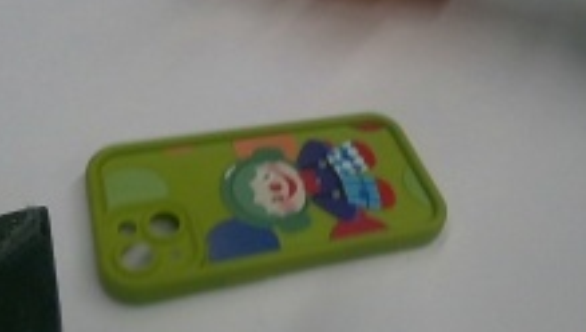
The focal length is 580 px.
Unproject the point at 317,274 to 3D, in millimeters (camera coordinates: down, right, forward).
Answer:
(45, 10, 241)

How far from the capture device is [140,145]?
258 millimetres

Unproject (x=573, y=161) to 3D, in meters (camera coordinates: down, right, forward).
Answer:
(-0.002, 0.151, 0.313)

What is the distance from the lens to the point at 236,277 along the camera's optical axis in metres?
0.23

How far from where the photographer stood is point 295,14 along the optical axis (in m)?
0.37

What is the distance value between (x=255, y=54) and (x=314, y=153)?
0.295ft

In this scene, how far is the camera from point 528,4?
413 mm

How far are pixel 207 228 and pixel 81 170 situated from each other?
7.0 centimetres

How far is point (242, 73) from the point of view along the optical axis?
32.2 centimetres

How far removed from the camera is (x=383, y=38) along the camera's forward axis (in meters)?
0.36

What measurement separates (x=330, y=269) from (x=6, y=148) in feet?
0.51

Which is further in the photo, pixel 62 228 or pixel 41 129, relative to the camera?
pixel 41 129

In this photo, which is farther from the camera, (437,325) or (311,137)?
(311,137)

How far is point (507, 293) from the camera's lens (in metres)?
0.25

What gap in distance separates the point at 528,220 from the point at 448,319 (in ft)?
0.25

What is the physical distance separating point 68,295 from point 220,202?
0.07 m

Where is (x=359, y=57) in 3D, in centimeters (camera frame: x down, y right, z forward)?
(-6.4, 3.9, 34.6)

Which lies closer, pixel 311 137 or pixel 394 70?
pixel 311 137

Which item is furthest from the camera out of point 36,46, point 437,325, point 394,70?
point 394,70

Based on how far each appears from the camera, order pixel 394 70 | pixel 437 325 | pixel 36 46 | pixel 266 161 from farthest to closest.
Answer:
1. pixel 394 70
2. pixel 36 46
3. pixel 266 161
4. pixel 437 325

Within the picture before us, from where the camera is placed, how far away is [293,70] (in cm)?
32.9

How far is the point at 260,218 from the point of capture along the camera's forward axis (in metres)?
0.24

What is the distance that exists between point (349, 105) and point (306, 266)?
0.352 ft
